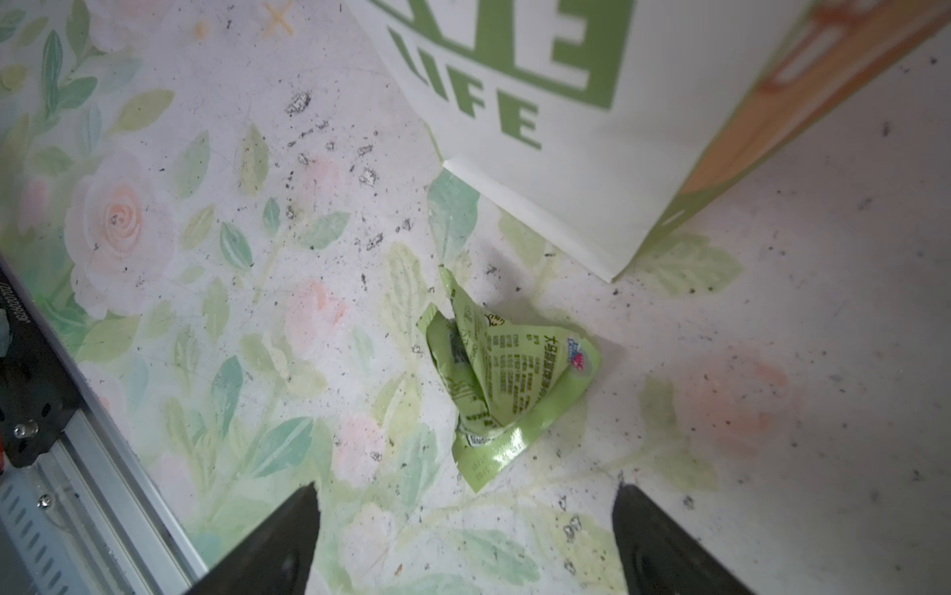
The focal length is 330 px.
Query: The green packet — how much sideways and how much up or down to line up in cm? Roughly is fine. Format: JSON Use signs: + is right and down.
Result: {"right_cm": 2, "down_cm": 0}
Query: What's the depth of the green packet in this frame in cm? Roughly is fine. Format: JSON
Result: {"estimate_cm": 14}
